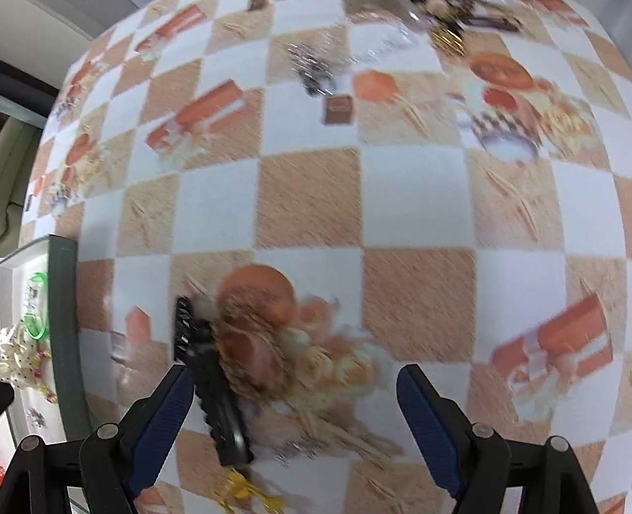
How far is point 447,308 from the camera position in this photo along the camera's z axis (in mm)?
156

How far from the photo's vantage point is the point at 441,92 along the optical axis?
0.571 ft

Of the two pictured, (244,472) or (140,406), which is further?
(244,472)

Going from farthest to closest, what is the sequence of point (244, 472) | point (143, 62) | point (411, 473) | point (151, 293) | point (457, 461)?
point (143, 62)
point (151, 293)
point (244, 472)
point (411, 473)
point (457, 461)

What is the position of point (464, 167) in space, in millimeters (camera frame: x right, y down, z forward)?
(91, -57, 165)

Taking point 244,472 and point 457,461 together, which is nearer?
point 457,461

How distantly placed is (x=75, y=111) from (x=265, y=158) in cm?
33.3

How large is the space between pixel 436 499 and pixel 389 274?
0.495 ft

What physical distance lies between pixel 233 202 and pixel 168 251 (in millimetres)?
62

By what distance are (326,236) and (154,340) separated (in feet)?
0.479

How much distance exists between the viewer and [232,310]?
0.184 meters

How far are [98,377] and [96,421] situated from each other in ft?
0.168

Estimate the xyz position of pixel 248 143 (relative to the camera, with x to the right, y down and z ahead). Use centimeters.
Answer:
(-4.6, -8.1, 20.0)

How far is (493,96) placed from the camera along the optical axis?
0.542 feet

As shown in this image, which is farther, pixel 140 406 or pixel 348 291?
pixel 348 291

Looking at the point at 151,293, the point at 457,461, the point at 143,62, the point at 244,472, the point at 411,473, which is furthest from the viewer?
the point at 143,62

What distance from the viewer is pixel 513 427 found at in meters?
0.134

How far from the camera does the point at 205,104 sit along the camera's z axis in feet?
0.709

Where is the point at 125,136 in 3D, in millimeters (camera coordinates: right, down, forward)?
(-182, -124, 237)

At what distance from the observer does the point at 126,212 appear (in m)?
0.220

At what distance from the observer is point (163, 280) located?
20.0 cm

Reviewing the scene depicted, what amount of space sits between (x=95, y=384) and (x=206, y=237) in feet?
0.603

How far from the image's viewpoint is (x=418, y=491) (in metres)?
0.140
